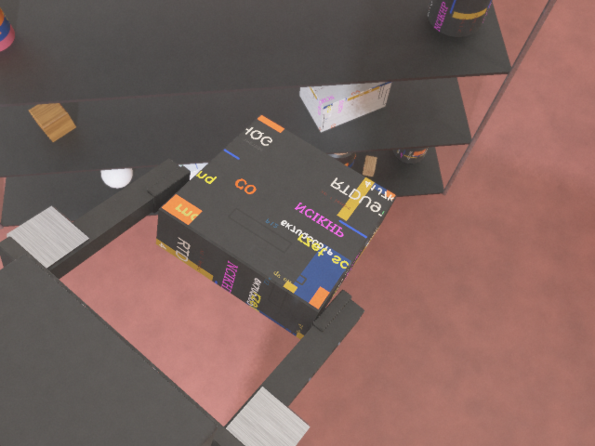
Input: delta depth pixel (499, 415) vs pixel (381, 204)? Answer in a sentence.
Output: Measured from the camera, pixel (499, 415) sits behind pixel (381, 204) by 705mm.
Input: What's the z-distance of pixel (1, 59) from the camera? Answer in a sentence.
Output: The range from the camera to pixel (1, 59) is 790mm.
Input: Hey, which is nearer the camera, the box at pixel (274, 223) or pixel (342, 354)? Answer in a sentence.
Output: Comparing how far the box at pixel (274, 223) and pixel (342, 354) are from the camera, the nearer is the box at pixel (274, 223).
Input: need distance pixel (342, 354) to the box at pixel (274, 223)
Answer in a sentence.
Output: Going straight from pixel (342, 354) to the box at pixel (274, 223) covers 799mm.
Input: Estimate the distance from the camera to pixel (563, 256). Answer in a sentence.
Output: From the lens, pixel (563, 256) is about 1093mm away.
